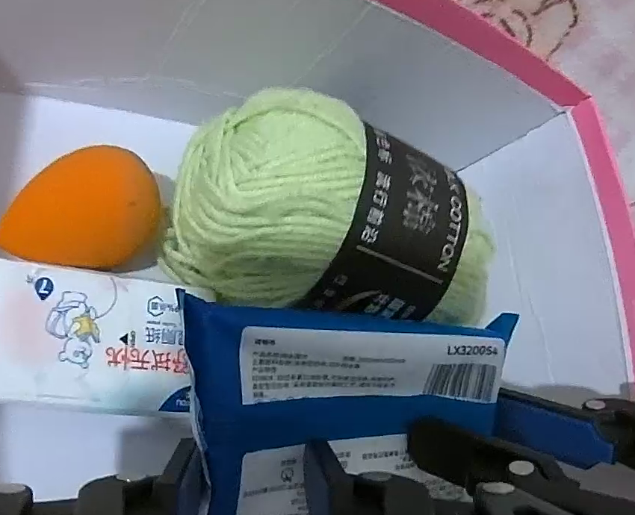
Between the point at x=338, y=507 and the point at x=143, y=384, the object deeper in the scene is the point at x=143, y=384.
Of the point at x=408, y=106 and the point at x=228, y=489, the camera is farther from the point at x=408, y=106.
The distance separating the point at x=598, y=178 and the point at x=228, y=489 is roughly 18.7 cm.
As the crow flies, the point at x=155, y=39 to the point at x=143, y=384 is 11.4 cm.
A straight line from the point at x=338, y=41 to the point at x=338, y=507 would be 15.2 cm long.
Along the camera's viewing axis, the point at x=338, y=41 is 18.7 cm out.
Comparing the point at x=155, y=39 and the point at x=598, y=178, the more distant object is the point at x=598, y=178.
